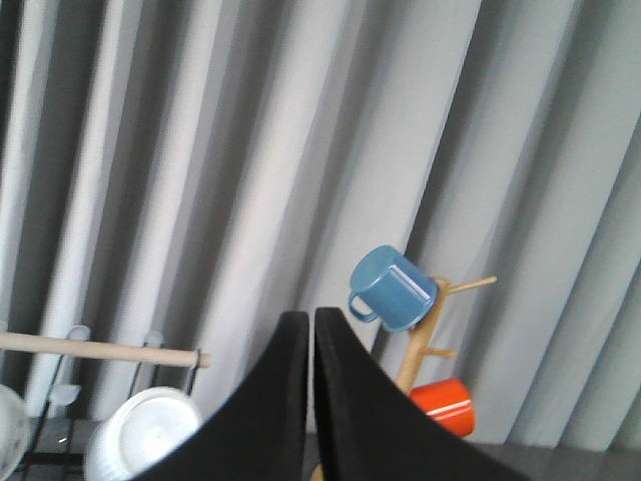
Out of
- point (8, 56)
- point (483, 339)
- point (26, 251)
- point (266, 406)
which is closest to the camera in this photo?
point (266, 406)

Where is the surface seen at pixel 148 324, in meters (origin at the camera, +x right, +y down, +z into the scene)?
(-0.197, 0.121, 0.564)

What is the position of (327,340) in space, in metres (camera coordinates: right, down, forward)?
(0.001, 0.024, 0.097)

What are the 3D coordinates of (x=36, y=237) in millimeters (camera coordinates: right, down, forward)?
(-309, 21, 538)

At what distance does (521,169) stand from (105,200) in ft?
1.709

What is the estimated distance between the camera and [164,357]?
1.497 ft

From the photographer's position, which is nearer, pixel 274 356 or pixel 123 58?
pixel 274 356

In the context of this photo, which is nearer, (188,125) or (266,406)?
(266,406)

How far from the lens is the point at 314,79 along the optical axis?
1.847 ft

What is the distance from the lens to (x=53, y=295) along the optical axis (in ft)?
1.749

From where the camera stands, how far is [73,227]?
20.24 inches

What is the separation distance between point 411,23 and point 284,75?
0.544 feet

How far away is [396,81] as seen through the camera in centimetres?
60.3

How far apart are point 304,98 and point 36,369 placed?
17.19 inches

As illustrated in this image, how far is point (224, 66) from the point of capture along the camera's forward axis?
1.797 ft

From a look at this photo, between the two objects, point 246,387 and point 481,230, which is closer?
point 246,387

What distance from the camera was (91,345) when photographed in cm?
44.0

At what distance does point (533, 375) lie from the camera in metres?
0.762

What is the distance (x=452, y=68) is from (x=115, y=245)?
0.455 metres

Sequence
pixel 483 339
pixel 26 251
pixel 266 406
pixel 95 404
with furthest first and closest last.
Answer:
pixel 483 339 > pixel 95 404 > pixel 26 251 > pixel 266 406

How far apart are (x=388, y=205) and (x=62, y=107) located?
39.0 cm

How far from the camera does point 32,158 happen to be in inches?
19.59

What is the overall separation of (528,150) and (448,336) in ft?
0.909
